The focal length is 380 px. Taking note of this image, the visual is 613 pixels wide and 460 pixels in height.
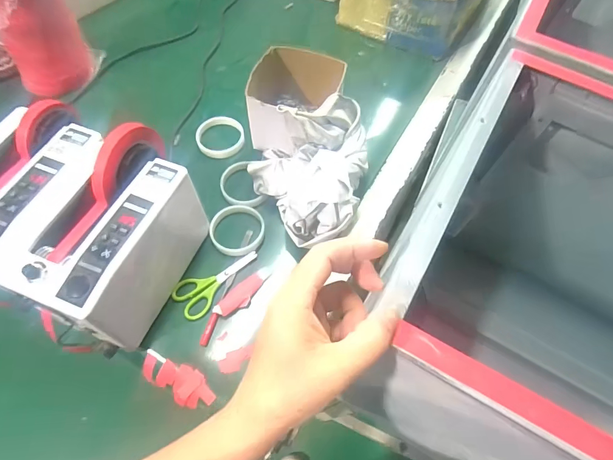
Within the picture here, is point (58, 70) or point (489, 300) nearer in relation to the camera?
point (489, 300)

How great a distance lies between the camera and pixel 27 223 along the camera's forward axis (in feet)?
1.443

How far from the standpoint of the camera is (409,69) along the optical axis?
841 mm

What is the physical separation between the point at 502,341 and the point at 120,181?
21.92 inches

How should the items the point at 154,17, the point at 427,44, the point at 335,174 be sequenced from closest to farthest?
the point at 335,174 < the point at 427,44 < the point at 154,17

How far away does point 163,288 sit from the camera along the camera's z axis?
0.521 meters

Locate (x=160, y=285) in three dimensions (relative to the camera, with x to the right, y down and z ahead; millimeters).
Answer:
(-197, 75, 513)

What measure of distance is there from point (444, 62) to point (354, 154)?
14.95 inches

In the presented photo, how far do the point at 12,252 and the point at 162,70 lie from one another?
538mm

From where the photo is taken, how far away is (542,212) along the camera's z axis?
469 mm

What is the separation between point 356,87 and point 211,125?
393mm

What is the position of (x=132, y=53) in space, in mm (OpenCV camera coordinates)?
(-373, -378, 815)

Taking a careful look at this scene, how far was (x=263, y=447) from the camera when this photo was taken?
0.194m

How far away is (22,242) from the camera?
42.8 centimetres

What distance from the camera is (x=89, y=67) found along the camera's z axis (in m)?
0.754

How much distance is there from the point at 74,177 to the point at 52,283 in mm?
140

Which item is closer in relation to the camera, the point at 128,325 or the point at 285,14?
the point at 128,325

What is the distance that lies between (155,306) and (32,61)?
514mm

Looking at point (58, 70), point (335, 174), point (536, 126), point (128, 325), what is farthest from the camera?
point (58, 70)

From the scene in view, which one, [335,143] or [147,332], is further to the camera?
[335,143]

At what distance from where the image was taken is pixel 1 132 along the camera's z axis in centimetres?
50.9

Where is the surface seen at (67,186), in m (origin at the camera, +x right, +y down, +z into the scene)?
(-0.295, -0.054, 0.467)

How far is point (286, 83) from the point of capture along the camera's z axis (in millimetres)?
690
